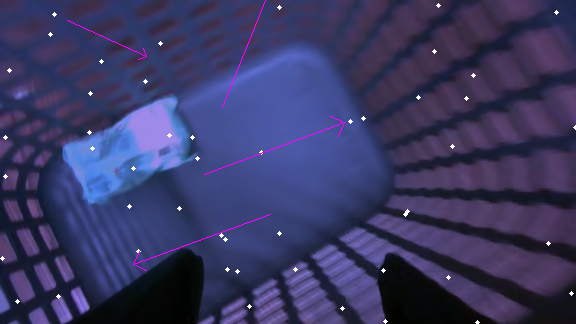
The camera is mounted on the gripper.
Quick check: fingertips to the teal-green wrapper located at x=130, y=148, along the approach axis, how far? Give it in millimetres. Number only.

207

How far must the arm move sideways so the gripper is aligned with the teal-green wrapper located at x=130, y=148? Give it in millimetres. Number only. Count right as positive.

-165

